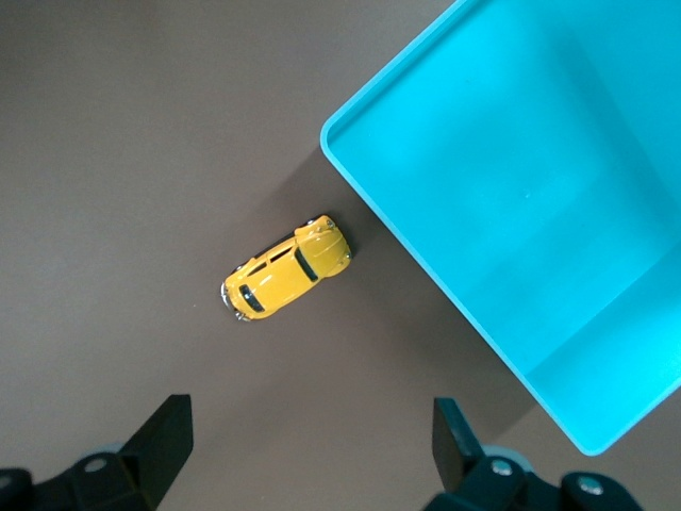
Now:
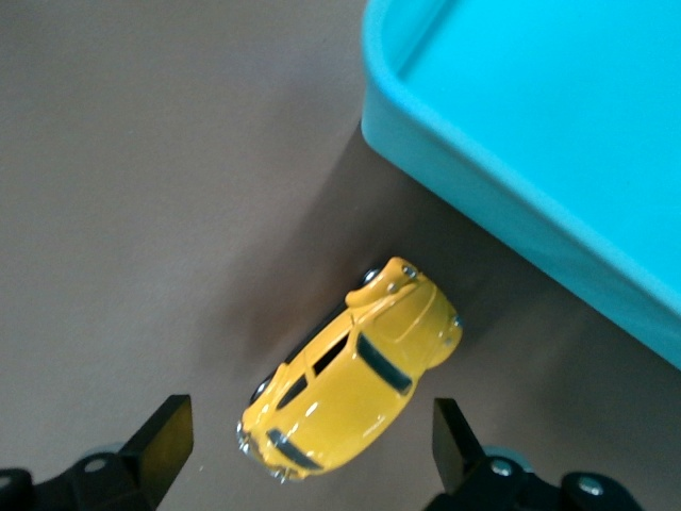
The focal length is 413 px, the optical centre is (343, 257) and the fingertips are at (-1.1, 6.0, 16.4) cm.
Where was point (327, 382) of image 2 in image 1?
[276, 267]
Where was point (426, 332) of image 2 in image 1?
[330, 255]
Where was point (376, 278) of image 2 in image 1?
[312, 223]
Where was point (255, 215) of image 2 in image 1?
[255, 175]
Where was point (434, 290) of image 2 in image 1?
[340, 236]
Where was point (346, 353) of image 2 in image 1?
[288, 255]
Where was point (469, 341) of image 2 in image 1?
[354, 268]
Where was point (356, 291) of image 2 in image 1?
[301, 228]
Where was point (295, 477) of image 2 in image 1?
[246, 318]
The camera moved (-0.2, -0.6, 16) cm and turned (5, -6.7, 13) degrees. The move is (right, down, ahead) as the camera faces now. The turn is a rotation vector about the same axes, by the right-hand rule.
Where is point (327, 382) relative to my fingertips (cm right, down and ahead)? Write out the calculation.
In image 1: (276, 267)
Lens distortion: small
Without the rotation = (276, 267) rotated by (-5, 6.7, -13) degrees = (332, 312)
Shift in y = 312 - 382 = -70 px
Pixels from centre = 312 - 257 = 55 px
Depth = (focal length · move down - pixels from centre · move ahead) / shift = (413 · (-0.6) - 55 · 16) / (-70) = (-247.8 - 880) / (-70) = -1127.8 / (-70) = 16.1 cm
Right of the camera = (x - centre x) · depth / focal length = (327 - 343) · 16.1 / 413 = -0.6 cm
Down from the camera = (y - centre y) · depth / focal length = (382 - 257) · 16.1 / 413 = 4.9 cm
From the fingertips = (right, down, depth) - fingertips = (-0.6, 4.9, 16.1) - (-1.1, 6.0, 16.4) = (0.5, -1.1, -0.3) cm
If I closed now, would that point be between the fingertips? maybe
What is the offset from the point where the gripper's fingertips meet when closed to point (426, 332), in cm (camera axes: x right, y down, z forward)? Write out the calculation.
In image 1: (330, 255)
Lens distortion: small
Without the rotation = (330, 255) rotated by (-5, 6.7, -13) degrees = (382, 288)
Shift in x = 382 - 426 = -44 px
Pixels from centre = 382 - 343 = 39 px
Depth = (focal length · move right - pixels from centre · move ahead) / shift = (413 · (-0.2) - 39 · 16) / (-44) = (-82.6 - 624) / (-44) = -706.6 / (-44) = 16.1 cm
Right of the camera = (x - centre x) · depth / focal length = (426 - 343) · 16.1 / 413 = 3.2 cm
Down from the camera = (y - centre y) · depth / focal length = (332 - 257) · 16.1 / 413 = 2.9 cm
From the fingertips = (right, down, depth) - fingertips = (3.2, 2.9, 16.1) - (-1.1, 6.0, 16.4) = (4.3, -3.1, -0.3) cm
If I closed now, would that point be between the fingertips? no
